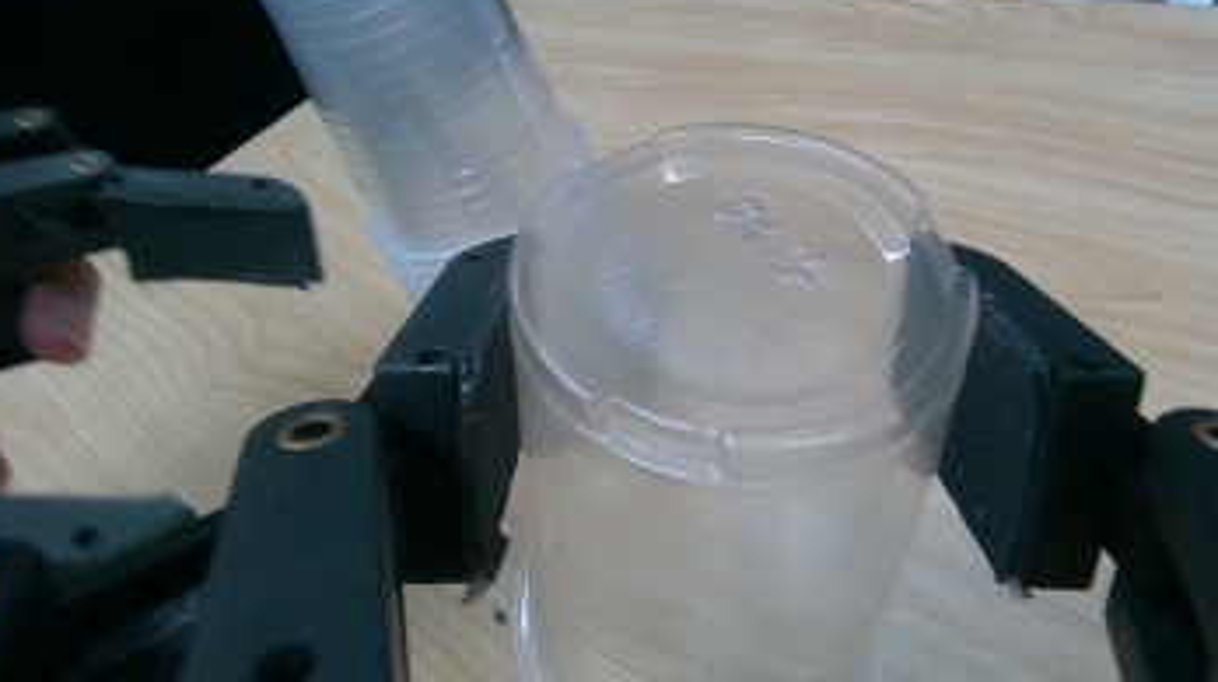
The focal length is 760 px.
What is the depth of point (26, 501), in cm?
10.3
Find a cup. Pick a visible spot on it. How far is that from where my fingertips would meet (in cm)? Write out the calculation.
Where the fingertips would meet: pixel (703, 306), depth ≈ 11.2 cm
Cup: pixel (743, 306), depth ≈ 8.8 cm
Forward = object depth - fingertip depth = 8.8 - 11.2 = -2.4 cm
Right of the fingertips ≈ 0.3 cm
Down from the fingertips ≈ -0.1 cm
Distance = sqrt(forward^2 + right^2 + down^2) = sqrt((-2.4)^2 + 0.3^2 + (-0.1)^2) = 2.4 cm
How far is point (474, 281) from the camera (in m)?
0.093
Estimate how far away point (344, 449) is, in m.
0.068
